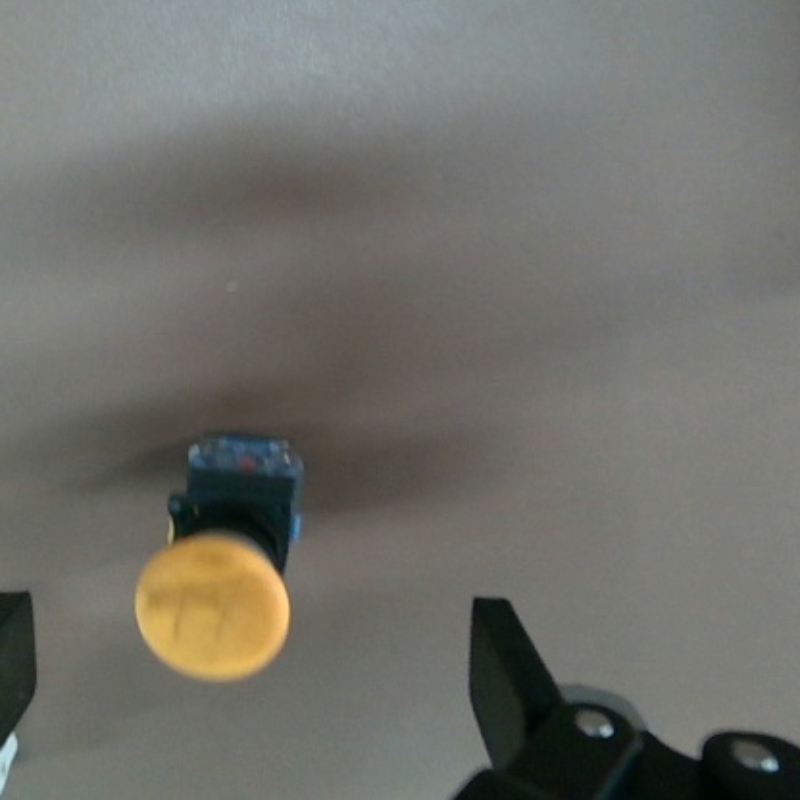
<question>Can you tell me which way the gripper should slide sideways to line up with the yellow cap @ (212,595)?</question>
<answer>Left</answer>
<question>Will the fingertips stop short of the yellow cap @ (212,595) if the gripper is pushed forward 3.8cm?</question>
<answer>No</answer>
